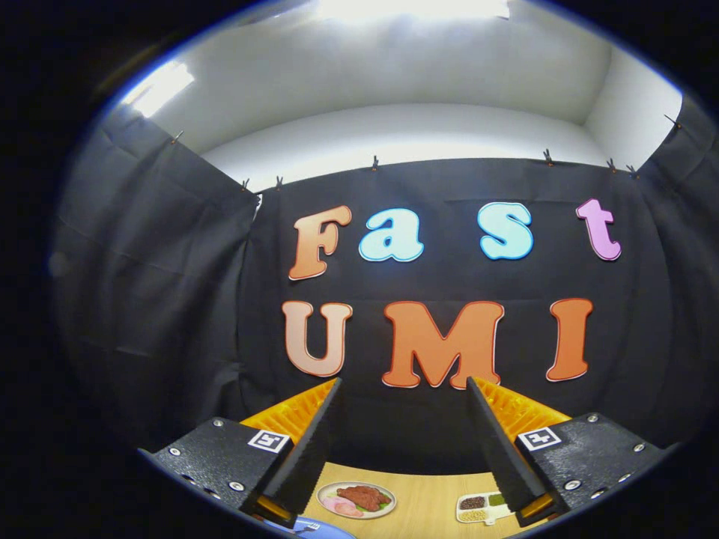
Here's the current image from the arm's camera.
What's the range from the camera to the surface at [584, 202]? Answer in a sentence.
Its depth is about 54.8cm.
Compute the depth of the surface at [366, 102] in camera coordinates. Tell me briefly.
Depth: 137.1cm.
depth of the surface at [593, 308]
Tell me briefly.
45.6cm.
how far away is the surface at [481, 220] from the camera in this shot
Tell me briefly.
Depth: 68.4cm.
